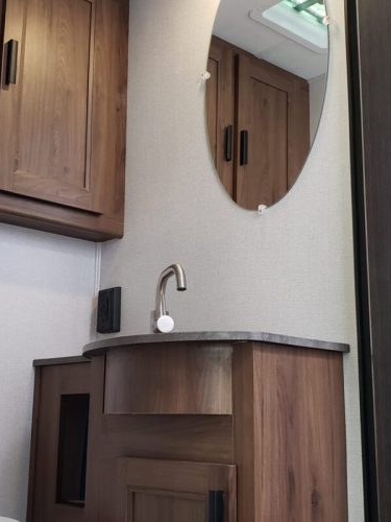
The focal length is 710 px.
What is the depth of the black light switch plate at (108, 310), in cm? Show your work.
Endpoints: (109, 288), (108, 334)
Actual size ≈ 16.5 cm
Size in the image = √((109 - 108)² + (334 - 288)²) = 46 px
Distance = focal length · actual size / size in the image = 710 · 16.5 / 46 = 254.7 cm
